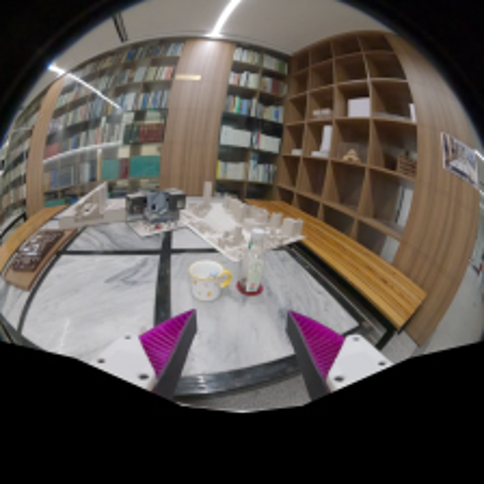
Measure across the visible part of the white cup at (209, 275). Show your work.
Real span ~ 12.5 cm
Edges: (209, 260), (209, 301)
Span in pixels = 301 - 260 = 41 px
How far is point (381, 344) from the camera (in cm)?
61.4
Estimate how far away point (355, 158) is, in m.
1.45
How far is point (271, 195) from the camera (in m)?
3.08
